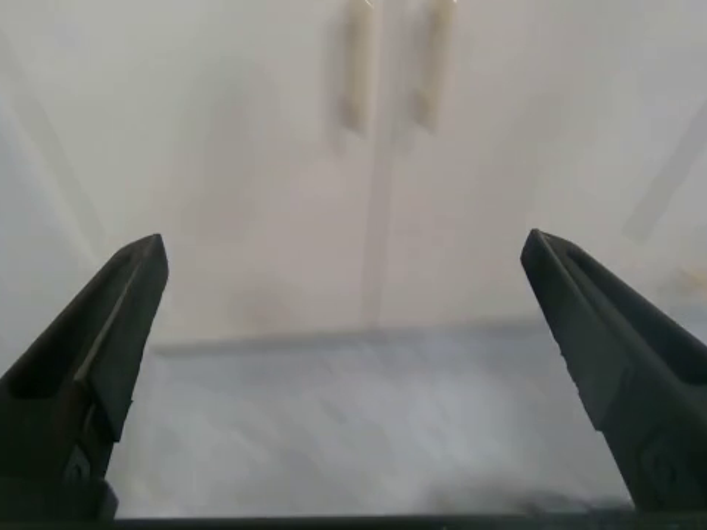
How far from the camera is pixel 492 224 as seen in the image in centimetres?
68.7

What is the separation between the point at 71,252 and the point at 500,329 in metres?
0.78

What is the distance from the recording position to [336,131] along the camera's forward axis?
21.10 inches

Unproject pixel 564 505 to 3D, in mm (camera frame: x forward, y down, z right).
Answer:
(803, 394, 343)

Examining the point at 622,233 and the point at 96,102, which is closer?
the point at 96,102

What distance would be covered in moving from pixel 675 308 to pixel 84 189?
1.10 metres

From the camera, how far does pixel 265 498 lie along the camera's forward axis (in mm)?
781

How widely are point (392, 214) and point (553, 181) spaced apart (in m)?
0.21

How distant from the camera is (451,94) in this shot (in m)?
0.52

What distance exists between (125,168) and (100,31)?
0.514 ft

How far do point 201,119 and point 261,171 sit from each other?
0.09 m

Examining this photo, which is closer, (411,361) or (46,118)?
(46,118)

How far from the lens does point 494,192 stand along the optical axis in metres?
0.64

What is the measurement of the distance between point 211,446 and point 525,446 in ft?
1.82

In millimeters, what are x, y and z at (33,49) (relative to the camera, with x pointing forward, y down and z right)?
(425, -204, -303)

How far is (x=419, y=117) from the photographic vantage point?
53.6 cm

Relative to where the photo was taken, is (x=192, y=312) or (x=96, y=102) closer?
(x=96, y=102)

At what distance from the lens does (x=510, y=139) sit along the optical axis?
57.7 cm

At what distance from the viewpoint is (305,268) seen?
70.6cm

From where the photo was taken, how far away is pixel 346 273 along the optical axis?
0.73 metres

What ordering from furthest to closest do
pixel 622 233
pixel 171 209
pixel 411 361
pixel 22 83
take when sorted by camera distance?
pixel 411 361
pixel 622 233
pixel 171 209
pixel 22 83

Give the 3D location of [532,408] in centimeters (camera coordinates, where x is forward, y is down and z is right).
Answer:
(89.5, 26.2, 32.3)

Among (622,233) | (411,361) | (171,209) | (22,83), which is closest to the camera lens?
(22,83)
